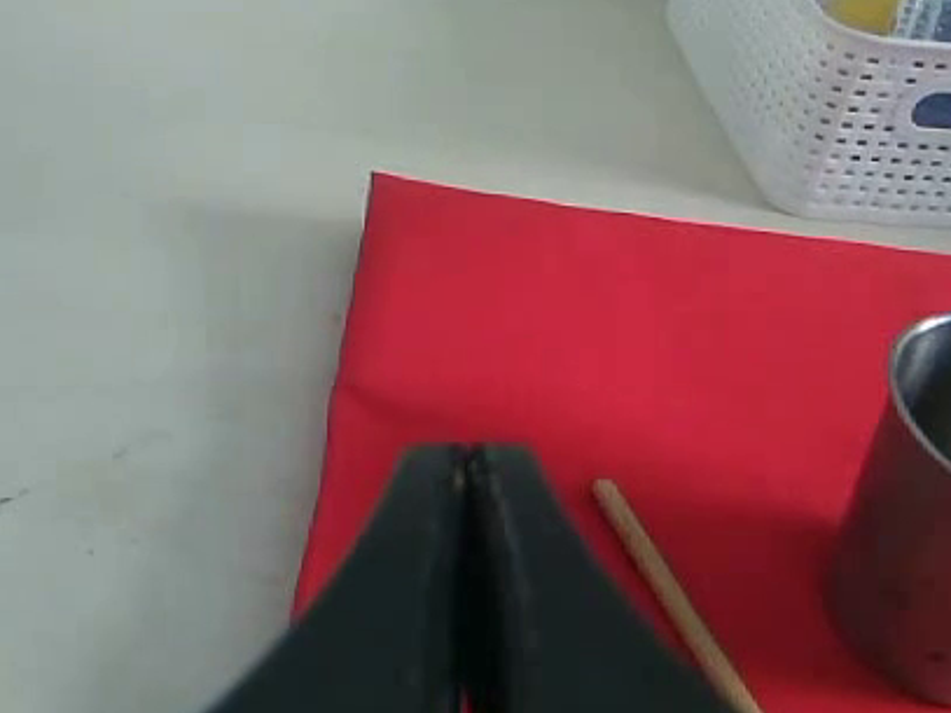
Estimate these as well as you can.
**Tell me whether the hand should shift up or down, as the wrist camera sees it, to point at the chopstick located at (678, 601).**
down

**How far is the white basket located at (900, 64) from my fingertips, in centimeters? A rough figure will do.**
37 cm

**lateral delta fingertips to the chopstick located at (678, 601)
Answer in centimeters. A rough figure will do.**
6 cm to the right

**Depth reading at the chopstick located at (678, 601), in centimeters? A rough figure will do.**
31 cm

